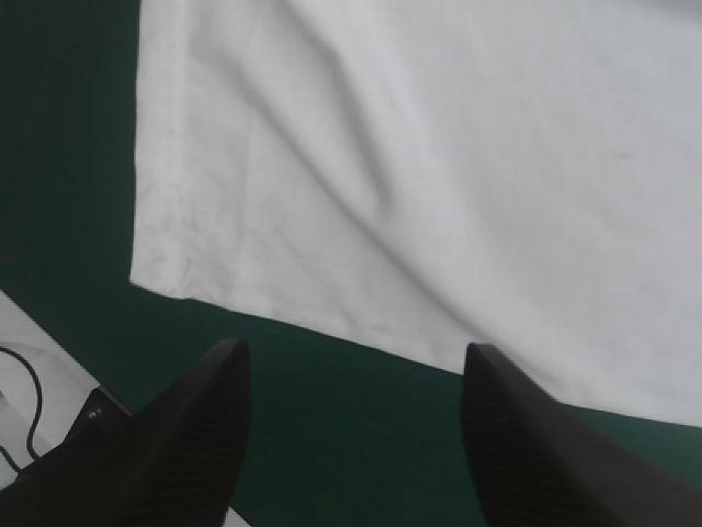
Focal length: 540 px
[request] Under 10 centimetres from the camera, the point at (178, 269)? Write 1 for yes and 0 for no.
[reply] 0
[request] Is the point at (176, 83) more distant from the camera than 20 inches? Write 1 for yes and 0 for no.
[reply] 0
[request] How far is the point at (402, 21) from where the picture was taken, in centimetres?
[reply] around 19.7 centimetres
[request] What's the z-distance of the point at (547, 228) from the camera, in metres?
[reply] around 0.195 metres
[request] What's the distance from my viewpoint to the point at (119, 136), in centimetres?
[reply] around 25.7 centimetres
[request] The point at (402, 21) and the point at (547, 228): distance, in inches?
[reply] around 3.6 inches
